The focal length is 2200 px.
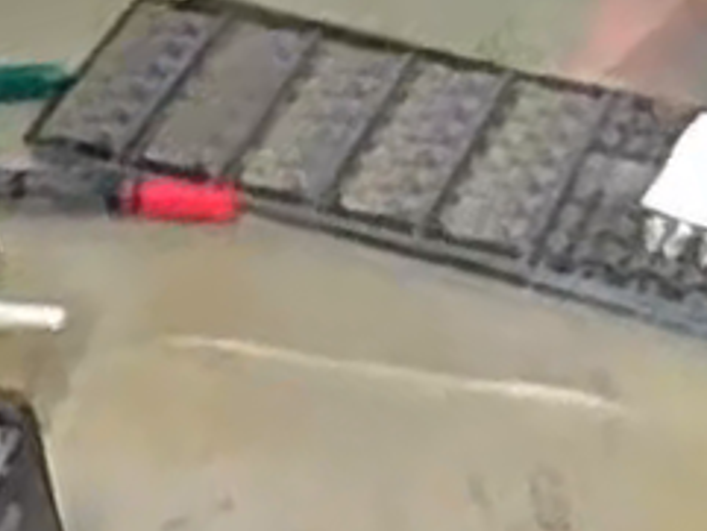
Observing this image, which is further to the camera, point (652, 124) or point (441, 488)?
point (652, 124)

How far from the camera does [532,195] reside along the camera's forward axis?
0.593m

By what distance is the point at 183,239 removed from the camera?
592mm

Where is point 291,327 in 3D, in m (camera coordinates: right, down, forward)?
(-0.016, 0.016, 0.572)

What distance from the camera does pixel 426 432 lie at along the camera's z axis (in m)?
0.547

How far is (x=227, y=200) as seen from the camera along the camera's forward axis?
1.969ft

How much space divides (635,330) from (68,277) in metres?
0.150

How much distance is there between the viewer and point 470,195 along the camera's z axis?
1.955 ft

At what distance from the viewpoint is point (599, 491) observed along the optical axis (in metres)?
0.534

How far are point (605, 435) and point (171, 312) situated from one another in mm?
118

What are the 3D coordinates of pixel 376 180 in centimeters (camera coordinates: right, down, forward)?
(0.6, -2.3, 60.2)

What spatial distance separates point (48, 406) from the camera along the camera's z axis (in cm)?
56.2

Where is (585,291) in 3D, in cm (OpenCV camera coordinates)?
(5.9, 0.7, 57.1)

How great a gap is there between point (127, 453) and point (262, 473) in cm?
3.5

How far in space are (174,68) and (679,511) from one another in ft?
0.677

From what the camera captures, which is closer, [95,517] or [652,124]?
[95,517]

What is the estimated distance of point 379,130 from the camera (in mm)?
616

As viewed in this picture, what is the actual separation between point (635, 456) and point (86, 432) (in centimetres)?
13.6

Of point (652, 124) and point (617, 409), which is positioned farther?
point (652, 124)

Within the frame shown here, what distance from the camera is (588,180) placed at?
59.5cm
